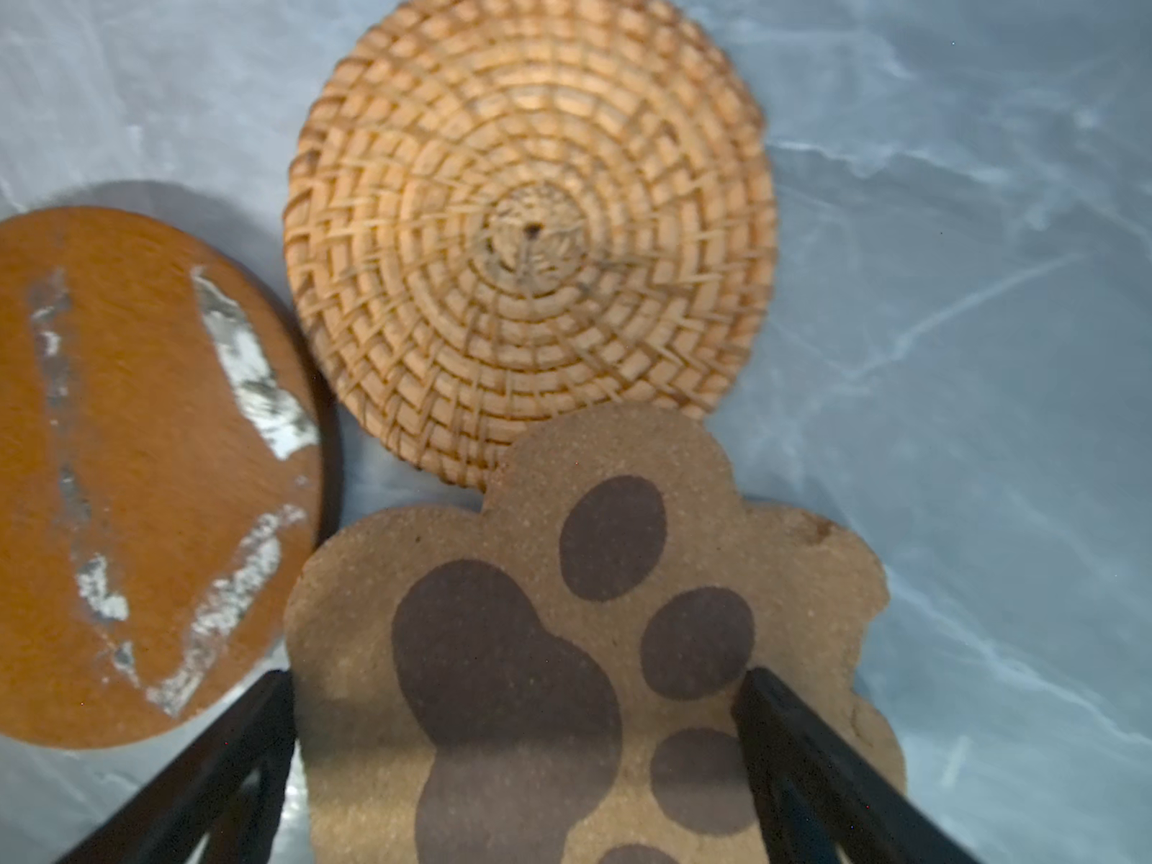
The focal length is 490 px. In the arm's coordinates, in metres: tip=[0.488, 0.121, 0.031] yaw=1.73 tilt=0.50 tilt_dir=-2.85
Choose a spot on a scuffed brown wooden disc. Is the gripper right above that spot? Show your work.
Scuffed brown wooden disc: at (87, 463)
Spot straight below the gripper: (518, 695)
Offset right in the image: about -0.092 m
Offset up in the image: about 0.042 m
Image right, in the arm's axes = (cos(yaw), sin(yaw)) = (cos(1.73), sin(1.73)) = (-0.159, 0.987)
Image up, in the arm's axes = (-sin(yaw), cos(yaw)) = (-0.987, -0.159)
Move = offset right * image right + offset up * image up = -0.092 * (-0.159, 0.987) + 0.042 * (-0.987, -0.159) = (-0.027, -0.097) m
Goal = tip + move = (0.488, 0.121) + (-0.027, -0.097) = (0.461, 0.024) m
Length of the move = sqrt((-0.027)^2 + (-0.097)^2) = 0.101 m
Lined up (within 0.02 m)? 0.101 >= 0.02, so no
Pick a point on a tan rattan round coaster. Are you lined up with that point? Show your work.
Tan rattan round coaster: at (533, 205)
Spot straight below the gripper: (518, 695)
Offset right in the image: about 0.003 m
Offset up in the image: about 0.095 m
Image right, in the arm's axes = (cos(yaw), sin(yaw)) = (cos(1.73), sin(1.73)) = (-0.159, 0.987)
Image up, in the arm's axes = (-sin(yaw), cos(yaw)) = (-0.987, -0.159)
Move = offset right * image right + offset up * image up = 0.003 * (-0.159, 0.987) + 0.095 * (-0.987, -0.159) = (-0.094, -0.012) m
Goal = tip + move = (0.488, 0.121) + (-0.094, -0.012) = (0.394, 0.109) m
Length of the move = sqrt((-0.094)^2 + (-0.012)^2) = 0.095 m
Lined up (within 0.02 m)? 0.095 >= 0.02, so no
